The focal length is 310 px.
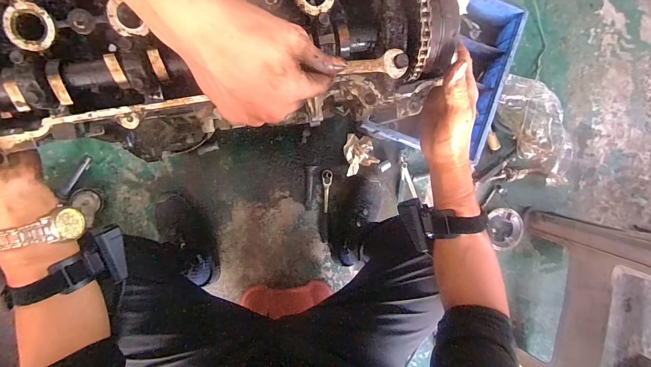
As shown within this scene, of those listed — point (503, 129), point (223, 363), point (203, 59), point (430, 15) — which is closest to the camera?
point (203, 59)

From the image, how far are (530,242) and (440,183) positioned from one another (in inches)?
28.59

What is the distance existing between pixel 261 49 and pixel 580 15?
1.185 m

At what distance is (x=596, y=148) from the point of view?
0.923 m

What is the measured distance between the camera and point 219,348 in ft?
1.605

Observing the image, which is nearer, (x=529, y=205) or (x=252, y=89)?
(x=252, y=89)

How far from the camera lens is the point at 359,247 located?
0.676m

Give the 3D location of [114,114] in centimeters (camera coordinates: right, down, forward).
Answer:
(-21.0, -6.8, 30.7)

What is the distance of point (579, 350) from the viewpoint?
0.716 metres

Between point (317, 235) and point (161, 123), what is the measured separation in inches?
18.12

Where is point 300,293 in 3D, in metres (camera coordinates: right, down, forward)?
(-0.067, 0.291, 0.819)

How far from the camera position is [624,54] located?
0.930 metres

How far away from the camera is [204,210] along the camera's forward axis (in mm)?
793

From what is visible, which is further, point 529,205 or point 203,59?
point 529,205

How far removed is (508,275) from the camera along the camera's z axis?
2.993 feet

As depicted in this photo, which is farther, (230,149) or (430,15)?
(230,149)

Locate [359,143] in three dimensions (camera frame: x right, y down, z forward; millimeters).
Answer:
(90, -108, 826)

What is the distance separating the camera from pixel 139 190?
0.785 meters

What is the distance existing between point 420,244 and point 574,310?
1.959 ft

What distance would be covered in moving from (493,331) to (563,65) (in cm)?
93.0

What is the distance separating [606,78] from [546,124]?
330mm

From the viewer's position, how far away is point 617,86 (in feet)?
3.075

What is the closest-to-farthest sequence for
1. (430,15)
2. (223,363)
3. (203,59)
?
(203,59) → (430,15) → (223,363)
